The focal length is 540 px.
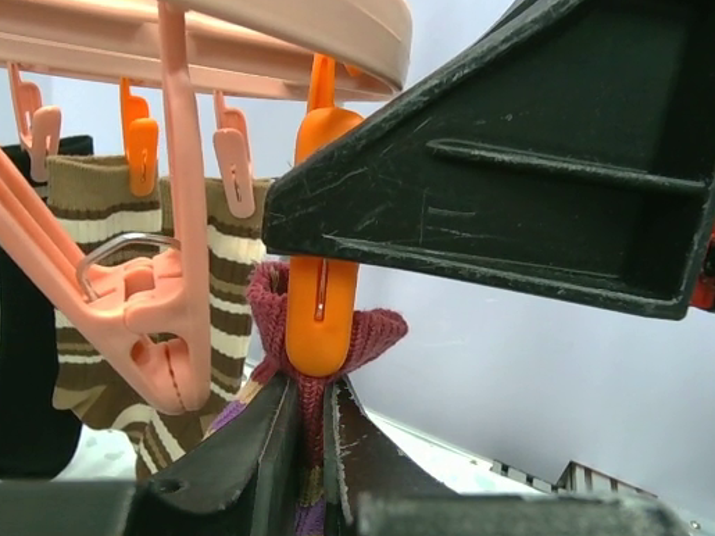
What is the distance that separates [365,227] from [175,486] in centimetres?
5.6

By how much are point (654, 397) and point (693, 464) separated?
0.302 ft

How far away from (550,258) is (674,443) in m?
0.59

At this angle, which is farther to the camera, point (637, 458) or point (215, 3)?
point (637, 458)

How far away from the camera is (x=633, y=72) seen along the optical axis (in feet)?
0.32

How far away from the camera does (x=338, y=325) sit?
0.12 m

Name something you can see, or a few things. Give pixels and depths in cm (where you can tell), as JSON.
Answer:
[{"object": "brown-and-cream striped sock", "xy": [224, 274], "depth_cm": 28.8}, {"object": "orange peg", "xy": [320, 308], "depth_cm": 11.7}, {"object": "maroon-cuffed striped sock", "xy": [376, 336], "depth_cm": 13.2}, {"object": "dark sock", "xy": [15, 399]}]

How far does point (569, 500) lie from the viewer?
0.03 m

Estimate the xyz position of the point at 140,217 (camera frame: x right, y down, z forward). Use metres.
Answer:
(-0.109, -0.025, 0.271)

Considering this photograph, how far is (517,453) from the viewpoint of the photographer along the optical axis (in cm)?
63.7

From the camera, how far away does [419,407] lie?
2.142 feet

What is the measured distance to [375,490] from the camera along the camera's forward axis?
7.1cm

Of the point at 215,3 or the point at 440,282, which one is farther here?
the point at 440,282

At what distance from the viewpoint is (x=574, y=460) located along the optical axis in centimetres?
62.1

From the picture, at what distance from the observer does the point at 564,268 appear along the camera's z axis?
0.10 meters

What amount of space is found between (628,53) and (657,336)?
0.52 m

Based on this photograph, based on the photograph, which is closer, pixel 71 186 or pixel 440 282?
pixel 71 186

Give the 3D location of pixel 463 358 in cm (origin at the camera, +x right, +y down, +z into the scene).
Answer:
(12.0, 10.4, 61.5)
